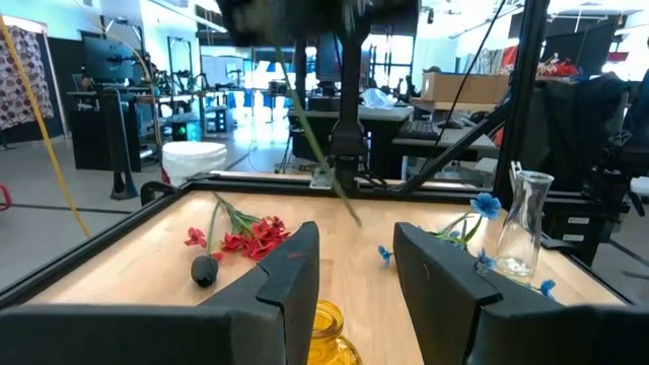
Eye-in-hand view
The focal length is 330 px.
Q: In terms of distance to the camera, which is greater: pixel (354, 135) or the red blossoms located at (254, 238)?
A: pixel (354, 135)
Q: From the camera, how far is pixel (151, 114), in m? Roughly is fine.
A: roughly 4.4 m
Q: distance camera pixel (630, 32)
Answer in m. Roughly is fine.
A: roughly 3.4 m
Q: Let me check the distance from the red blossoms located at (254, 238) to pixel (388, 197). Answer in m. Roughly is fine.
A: roughly 0.4 m
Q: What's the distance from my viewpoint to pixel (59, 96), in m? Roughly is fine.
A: roughly 4.1 m
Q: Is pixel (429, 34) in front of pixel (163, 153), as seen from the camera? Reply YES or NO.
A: NO
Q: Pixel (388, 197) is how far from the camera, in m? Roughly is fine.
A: roughly 0.8 m
